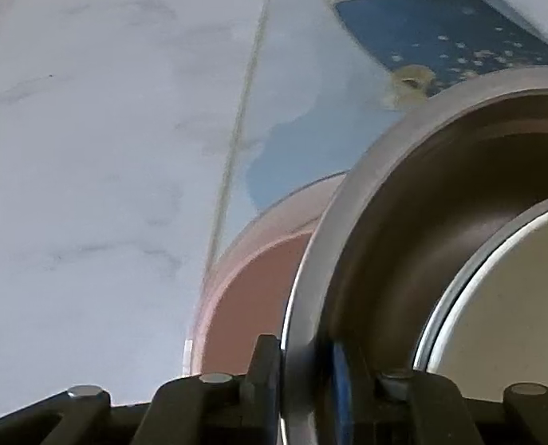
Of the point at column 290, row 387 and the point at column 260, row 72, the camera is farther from the point at column 260, row 72.
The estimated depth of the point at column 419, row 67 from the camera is 36.2 cm.
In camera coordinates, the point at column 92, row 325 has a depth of 28.9 cm.
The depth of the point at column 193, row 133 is 33.0 cm.
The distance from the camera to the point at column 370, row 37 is 36.6 cm.
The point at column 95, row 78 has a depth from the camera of 33.6 cm.
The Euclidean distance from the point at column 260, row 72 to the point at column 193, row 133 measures 5.7 cm.
